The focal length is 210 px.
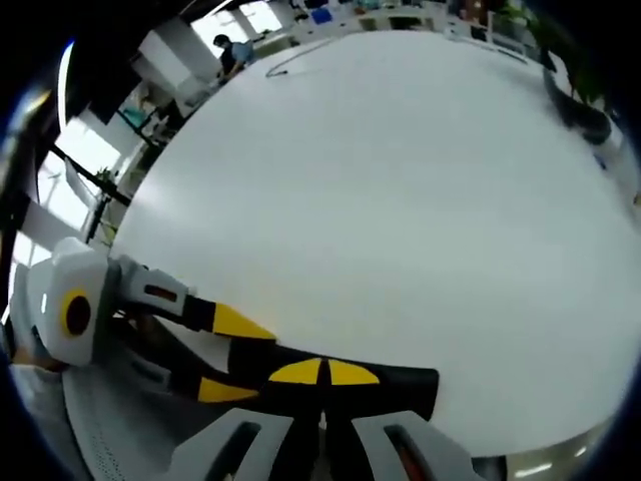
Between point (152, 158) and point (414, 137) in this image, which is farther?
point (152, 158)

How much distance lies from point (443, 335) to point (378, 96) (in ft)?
0.989

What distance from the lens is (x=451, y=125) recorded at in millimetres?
172

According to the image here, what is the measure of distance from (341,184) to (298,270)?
0.087 metres

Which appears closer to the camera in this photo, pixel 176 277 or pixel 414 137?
pixel 414 137

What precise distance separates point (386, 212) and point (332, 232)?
1.84 inches

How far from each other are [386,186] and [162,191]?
462 mm

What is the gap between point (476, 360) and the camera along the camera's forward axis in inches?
3.96

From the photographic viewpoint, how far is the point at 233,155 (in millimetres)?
282

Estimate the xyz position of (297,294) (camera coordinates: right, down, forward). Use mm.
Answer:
(-19, 28, 161)

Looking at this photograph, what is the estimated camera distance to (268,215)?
0.665 feet

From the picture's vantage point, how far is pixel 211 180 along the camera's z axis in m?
0.276

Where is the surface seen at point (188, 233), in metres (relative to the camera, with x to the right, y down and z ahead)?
(-0.181, -0.033, 0.247)

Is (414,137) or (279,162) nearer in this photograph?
(414,137)

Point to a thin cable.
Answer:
(299, 54)

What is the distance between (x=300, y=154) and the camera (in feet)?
0.733

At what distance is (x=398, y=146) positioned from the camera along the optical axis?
0.183m

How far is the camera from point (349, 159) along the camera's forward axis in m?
0.196
